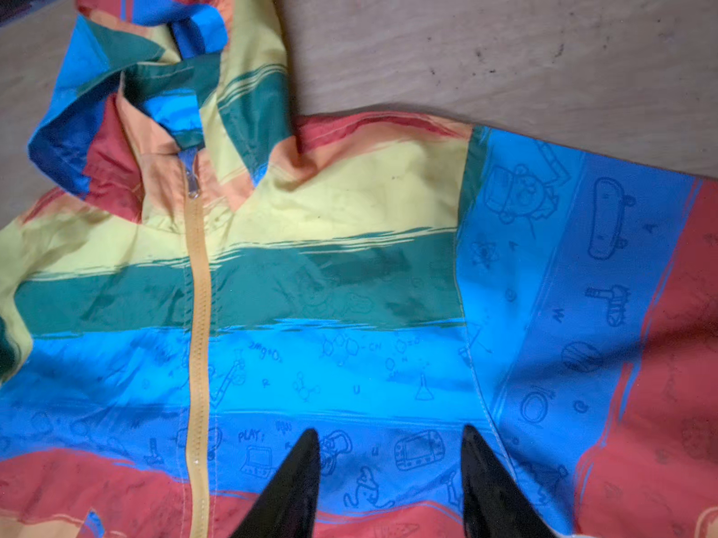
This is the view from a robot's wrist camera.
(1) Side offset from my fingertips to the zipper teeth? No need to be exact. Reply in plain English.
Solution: 147 mm to the left.
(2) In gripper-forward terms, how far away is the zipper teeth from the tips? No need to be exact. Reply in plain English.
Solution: 164 mm forward.
